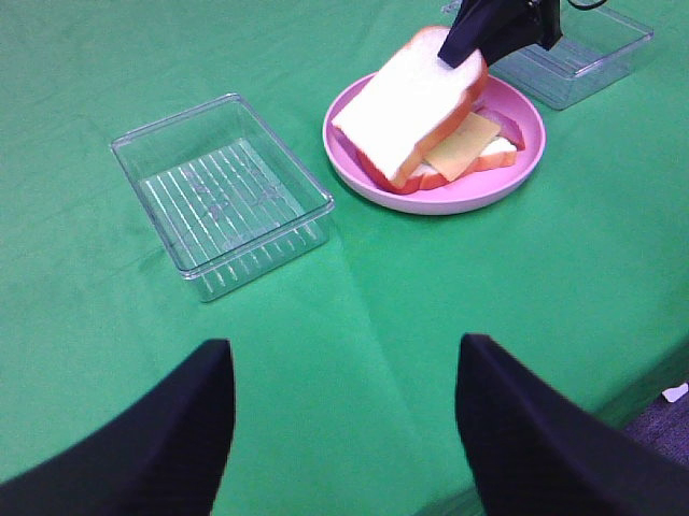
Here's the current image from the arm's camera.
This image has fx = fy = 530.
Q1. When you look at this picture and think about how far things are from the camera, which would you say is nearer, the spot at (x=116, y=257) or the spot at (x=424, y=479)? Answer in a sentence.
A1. The spot at (x=424, y=479) is nearer.

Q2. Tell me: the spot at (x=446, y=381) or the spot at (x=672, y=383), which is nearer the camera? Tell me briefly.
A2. the spot at (x=446, y=381)

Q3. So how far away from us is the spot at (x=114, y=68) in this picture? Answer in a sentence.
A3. Its depth is about 26.3 in.

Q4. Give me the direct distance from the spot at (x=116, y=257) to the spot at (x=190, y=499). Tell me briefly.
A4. Just about 16.3 in.

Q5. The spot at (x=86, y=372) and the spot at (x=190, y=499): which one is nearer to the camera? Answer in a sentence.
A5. The spot at (x=190, y=499) is closer.

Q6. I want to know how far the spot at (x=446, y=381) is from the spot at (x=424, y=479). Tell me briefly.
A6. 2.7 in or so.

